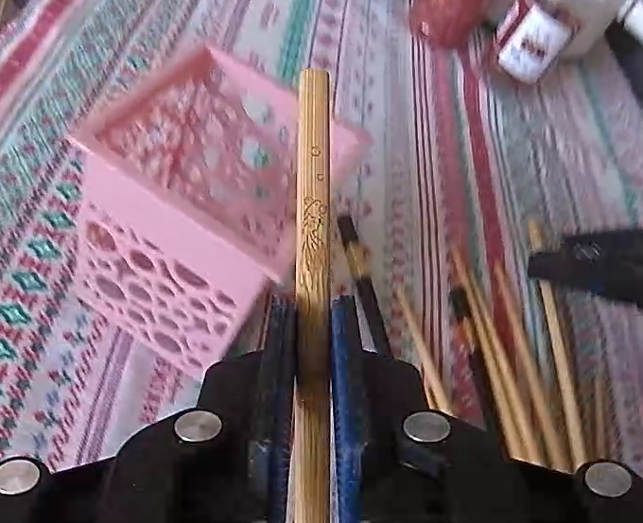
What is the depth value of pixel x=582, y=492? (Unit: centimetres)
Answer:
8.2
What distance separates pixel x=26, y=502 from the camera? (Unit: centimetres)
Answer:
7.5
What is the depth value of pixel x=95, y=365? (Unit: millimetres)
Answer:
228
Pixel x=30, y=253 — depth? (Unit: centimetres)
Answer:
24.1
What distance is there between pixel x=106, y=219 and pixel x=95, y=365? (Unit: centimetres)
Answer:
7.2
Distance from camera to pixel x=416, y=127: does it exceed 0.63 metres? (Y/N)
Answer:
N.
